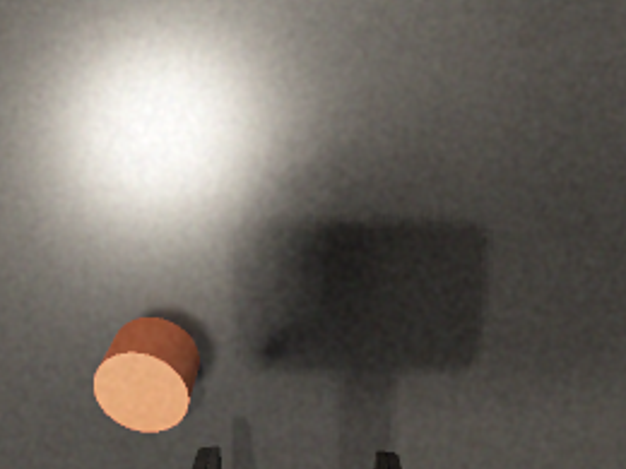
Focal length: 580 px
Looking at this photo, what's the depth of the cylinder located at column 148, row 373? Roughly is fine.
15 cm
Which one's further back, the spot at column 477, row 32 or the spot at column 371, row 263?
the spot at column 371, row 263
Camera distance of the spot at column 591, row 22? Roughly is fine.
14 cm
